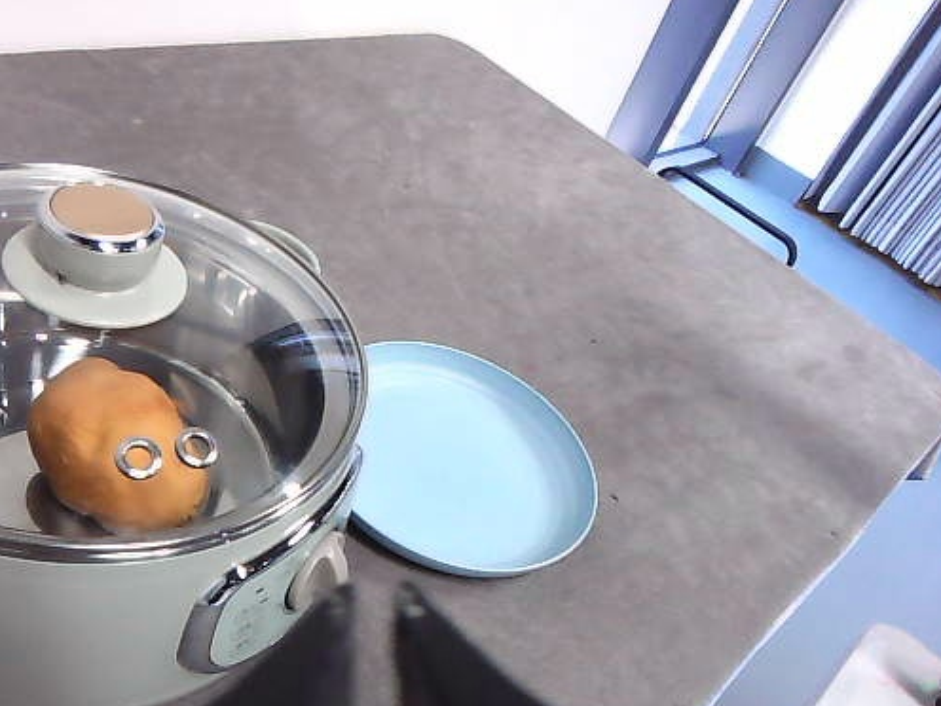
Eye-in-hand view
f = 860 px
**How far left or right of the fingertips is the orange-brown potato at x=92, y=433? Answer in a sentence.**
The sideways correction needed to align the end effector with the orange-brown potato at x=92, y=433 is 124 mm to the left.

**fingertips to the orange-brown potato at x=92, y=433, forward component along the tool axis only? Answer in a sentence.**
The gripper's remaining advance to be level with the orange-brown potato at x=92, y=433 is 240 mm.

